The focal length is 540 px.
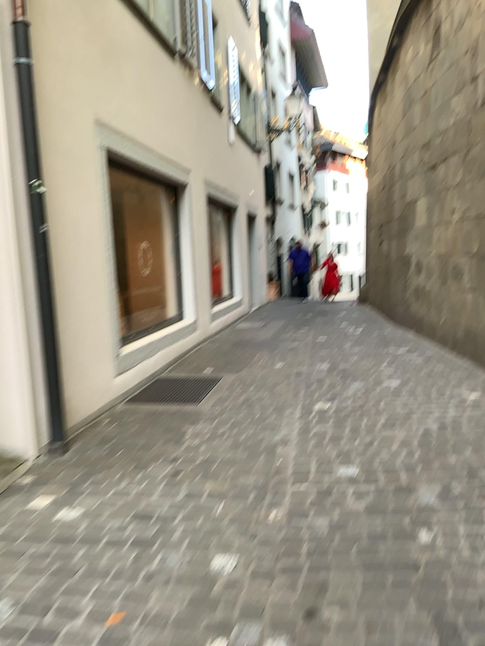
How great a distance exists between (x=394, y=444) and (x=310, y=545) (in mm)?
1171

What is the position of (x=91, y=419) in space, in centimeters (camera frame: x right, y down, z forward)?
(-109, 74, 389)

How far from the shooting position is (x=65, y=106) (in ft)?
12.1

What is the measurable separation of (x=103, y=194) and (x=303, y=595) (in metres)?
3.43

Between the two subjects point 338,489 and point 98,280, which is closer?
point 338,489

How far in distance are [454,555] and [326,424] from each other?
162 centimetres

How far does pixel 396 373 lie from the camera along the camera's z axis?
4.84 metres

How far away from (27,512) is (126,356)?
94.1 inches

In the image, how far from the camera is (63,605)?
185 cm

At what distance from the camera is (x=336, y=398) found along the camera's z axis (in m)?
4.21

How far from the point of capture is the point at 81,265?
3904 mm

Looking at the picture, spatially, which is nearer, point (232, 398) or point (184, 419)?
point (184, 419)

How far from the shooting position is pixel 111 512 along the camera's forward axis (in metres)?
2.52

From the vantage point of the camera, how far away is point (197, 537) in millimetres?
2285

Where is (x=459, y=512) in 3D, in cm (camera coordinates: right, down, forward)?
(95, 85, 233)

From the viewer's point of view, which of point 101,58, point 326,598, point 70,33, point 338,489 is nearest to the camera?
point 326,598

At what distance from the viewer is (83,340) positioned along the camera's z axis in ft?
12.7

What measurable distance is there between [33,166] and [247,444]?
7.05 ft

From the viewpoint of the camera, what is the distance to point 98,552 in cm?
218

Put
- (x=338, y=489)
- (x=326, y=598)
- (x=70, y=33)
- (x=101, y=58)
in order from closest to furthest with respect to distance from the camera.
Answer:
(x=326, y=598), (x=338, y=489), (x=70, y=33), (x=101, y=58)

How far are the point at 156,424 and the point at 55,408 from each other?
0.74 meters

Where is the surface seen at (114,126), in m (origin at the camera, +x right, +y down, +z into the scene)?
(-1.09, -1.62, 4.60)

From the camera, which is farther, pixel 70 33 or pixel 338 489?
pixel 70 33
